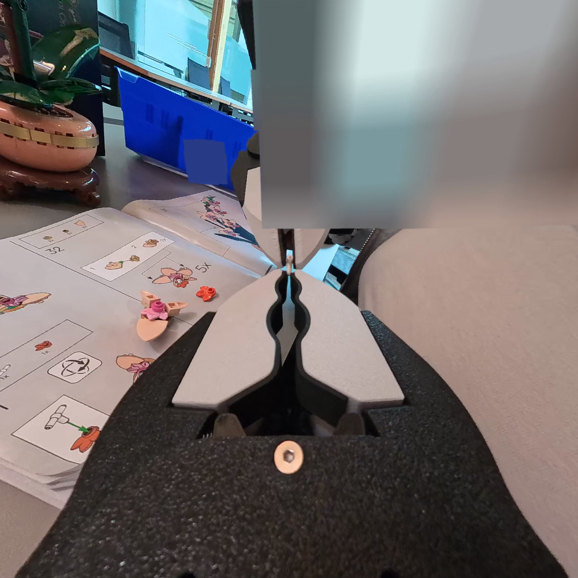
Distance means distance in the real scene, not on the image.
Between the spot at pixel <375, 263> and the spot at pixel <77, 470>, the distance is 22 centimetres.
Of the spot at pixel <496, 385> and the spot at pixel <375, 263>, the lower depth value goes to the spot at pixel <496, 385>.
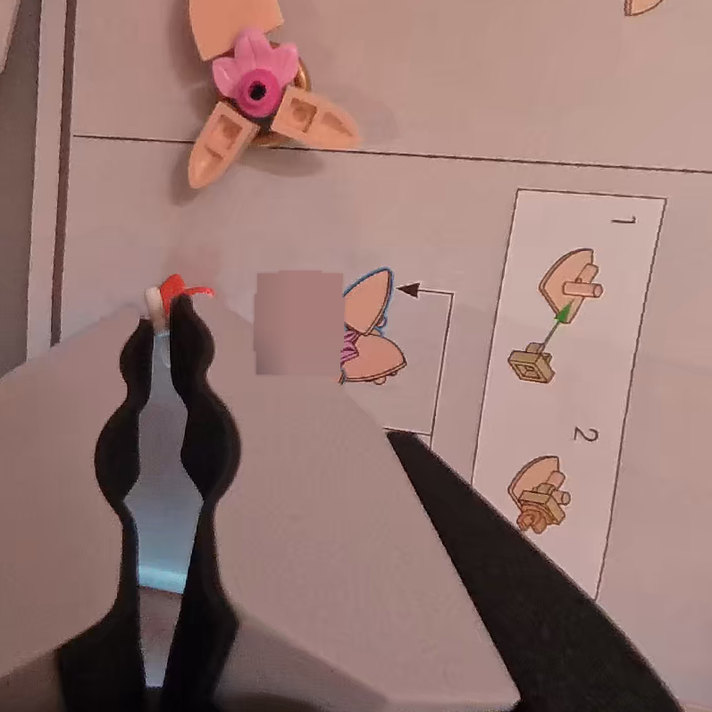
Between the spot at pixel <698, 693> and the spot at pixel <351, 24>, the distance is 14 centimetres.
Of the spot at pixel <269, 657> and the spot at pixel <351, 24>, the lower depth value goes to the spot at pixel <269, 657>.
